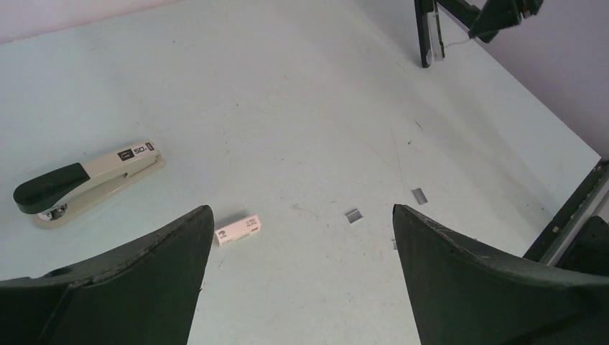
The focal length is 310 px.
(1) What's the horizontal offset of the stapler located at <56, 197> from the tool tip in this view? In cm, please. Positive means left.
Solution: 26.1
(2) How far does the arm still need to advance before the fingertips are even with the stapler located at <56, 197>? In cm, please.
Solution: 10.5
